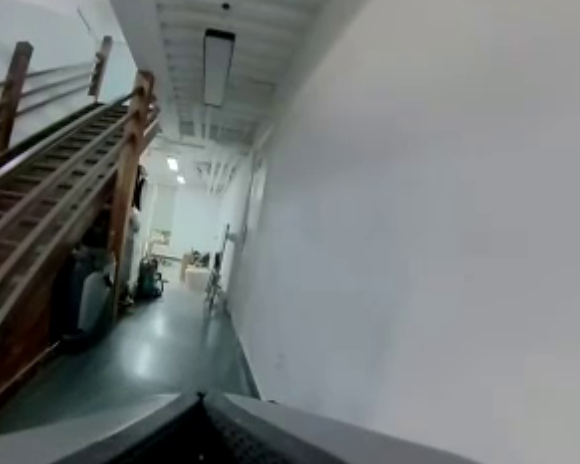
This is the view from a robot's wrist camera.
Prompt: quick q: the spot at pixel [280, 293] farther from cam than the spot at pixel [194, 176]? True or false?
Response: false

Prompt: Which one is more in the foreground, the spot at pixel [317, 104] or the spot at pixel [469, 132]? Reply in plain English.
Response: The spot at pixel [469, 132] is closer to the camera.

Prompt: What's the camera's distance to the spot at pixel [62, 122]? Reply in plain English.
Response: The depth is 314 cm.

